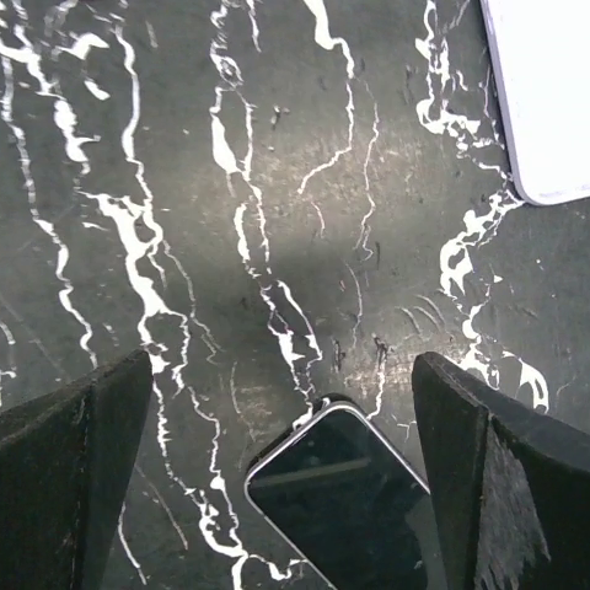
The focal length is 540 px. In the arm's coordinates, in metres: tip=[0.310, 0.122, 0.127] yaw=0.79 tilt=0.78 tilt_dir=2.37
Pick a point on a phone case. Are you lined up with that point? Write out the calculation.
Phone case: pixel (579, 52)
Spot straight below the gripper: (289, 315)
Gap right in the image ≈ 0.138 m
Gap up in the image ≈ 0.126 m
Image right, in the arm's axes = (cos(yaw), sin(yaw)) = (cos(0.79), sin(0.79)) = (0.704, 0.710)
Image up, in the arm's axes = (-sin(yaw), cos(yaw)) = (-0.710, 0.704)
Move = gap right * image right + gap up * image up = 0.138 * (0.704, 0.710) + 0.126 * (-0.710, 0.704) = (0.008, 0.187) m
Target = tip + move = (0.310, 0.122) + (0.008, 0.187) = (0.318, 0.309) m
Length of the move = sqrt(0.008^2 + 0.187^2) = 0.187 m
Lined up (within 0.02 m)? 0.187 >= 0.02, so no
